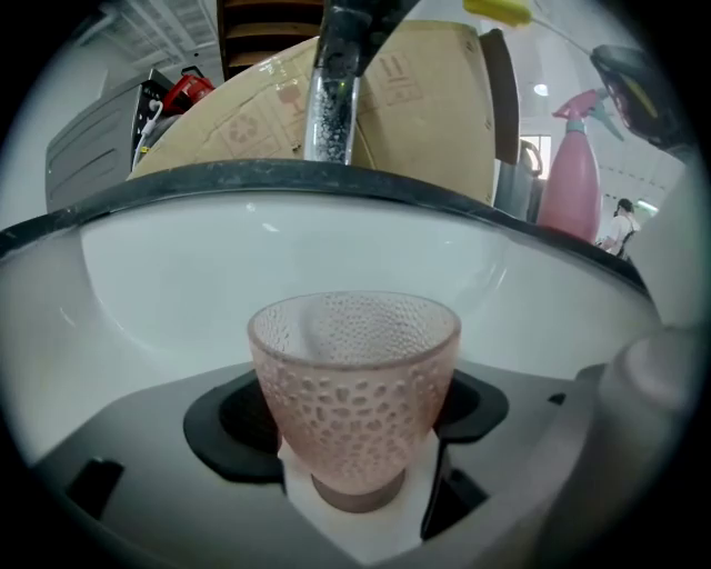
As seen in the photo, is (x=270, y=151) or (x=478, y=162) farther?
(x=478, y=162)

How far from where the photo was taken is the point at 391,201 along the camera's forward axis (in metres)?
0.10

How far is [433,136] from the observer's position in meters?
0.17

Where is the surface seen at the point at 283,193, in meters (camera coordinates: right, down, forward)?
(-0.038, -0.047, 0.082)

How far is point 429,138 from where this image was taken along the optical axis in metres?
0.17

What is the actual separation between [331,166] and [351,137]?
0.07 metres

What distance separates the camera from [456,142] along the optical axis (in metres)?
0.17

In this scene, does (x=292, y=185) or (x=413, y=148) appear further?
(x=413, y=148)

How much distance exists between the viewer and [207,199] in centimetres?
6.9

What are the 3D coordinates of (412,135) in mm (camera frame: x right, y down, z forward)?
(74, -180, 163)

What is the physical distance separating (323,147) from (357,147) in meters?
0.08

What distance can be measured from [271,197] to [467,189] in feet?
0.97

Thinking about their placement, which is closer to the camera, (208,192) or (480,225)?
(208,192)

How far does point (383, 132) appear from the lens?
0.16 metres

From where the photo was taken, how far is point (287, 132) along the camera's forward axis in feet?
0.45

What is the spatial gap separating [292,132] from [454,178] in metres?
0.23

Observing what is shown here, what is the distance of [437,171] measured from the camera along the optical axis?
19.8 cm

